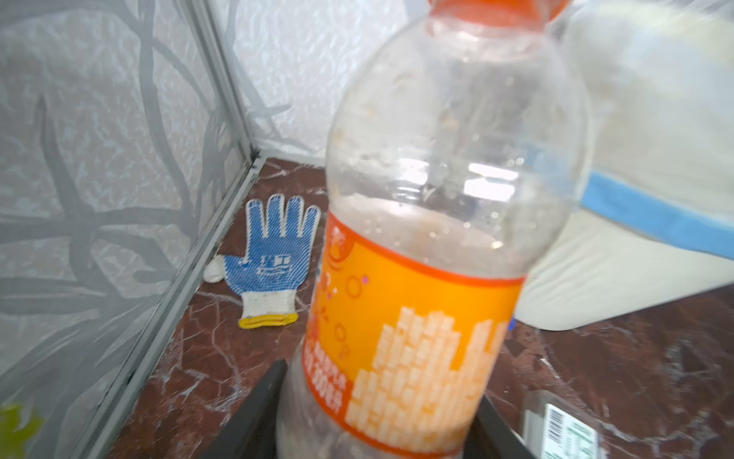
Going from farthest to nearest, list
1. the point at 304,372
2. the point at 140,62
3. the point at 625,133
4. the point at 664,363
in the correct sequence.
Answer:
1. the point at 664,363
2. the point at 140,62
3. the point at 625,133
4. the point at 304,372

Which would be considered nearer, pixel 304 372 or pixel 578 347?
pixel 304 372

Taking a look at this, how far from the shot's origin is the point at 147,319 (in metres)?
0.385

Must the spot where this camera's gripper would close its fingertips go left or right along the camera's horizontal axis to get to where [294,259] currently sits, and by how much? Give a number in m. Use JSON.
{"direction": "left", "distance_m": 0.110}

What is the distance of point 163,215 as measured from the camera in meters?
0.387

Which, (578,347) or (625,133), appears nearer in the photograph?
(625,133)

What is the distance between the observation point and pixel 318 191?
0.489m

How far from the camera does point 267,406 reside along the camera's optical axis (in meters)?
0.074

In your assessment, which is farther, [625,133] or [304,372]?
[625,133]

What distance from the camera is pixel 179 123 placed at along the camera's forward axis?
1.272 feet

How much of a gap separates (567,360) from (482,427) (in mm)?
413

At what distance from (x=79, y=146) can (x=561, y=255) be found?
20.14 inches

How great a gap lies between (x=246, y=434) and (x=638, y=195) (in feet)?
0.890

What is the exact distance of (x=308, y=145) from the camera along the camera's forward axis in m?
0.543

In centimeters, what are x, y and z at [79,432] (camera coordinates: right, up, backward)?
(-34.5, -23.0, -31.0)

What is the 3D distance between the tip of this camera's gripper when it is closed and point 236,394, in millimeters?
295

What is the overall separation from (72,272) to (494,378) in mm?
513

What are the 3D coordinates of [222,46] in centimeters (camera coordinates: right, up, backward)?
(-22.4, 26.6, -40.3)

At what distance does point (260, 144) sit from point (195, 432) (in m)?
0.464

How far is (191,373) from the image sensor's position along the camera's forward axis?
31.4cm

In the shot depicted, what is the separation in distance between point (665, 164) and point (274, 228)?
435mm

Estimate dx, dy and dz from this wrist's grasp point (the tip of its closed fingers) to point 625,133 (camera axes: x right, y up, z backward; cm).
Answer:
(18.1, 11.2, -8.5)

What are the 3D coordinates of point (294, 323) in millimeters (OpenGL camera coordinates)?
(-99, -122, -357)

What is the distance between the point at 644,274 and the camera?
0.229m

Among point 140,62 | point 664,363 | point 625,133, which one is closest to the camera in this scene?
point 625,133

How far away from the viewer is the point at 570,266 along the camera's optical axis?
0.267 metres

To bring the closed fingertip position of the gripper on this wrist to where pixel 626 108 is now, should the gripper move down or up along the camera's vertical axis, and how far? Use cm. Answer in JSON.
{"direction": "up", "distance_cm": 12.6}
